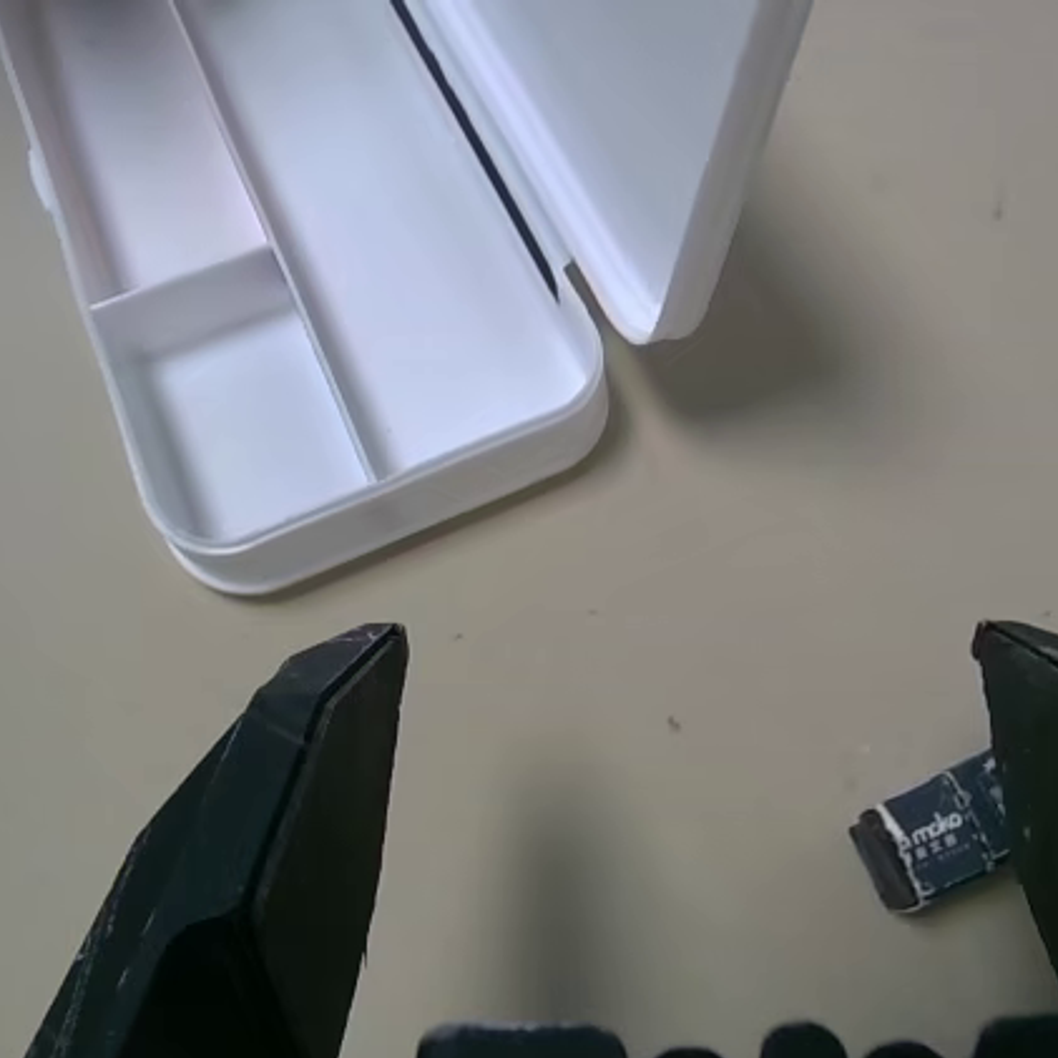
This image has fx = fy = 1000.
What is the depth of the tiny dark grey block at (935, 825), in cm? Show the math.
Physical span: about 1.5 cm
Edges: (916, 787), (965, 883)
Span in the image = sqrt((965 - 916)^2 + (883 - 787)^2) = 108 px
Distance from the camera = focal length * physical span / span in the image = 1000 * 1.5 / 108 = 13.9 cm
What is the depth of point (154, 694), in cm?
17.3
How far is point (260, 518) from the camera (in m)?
0.184
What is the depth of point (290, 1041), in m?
0.082
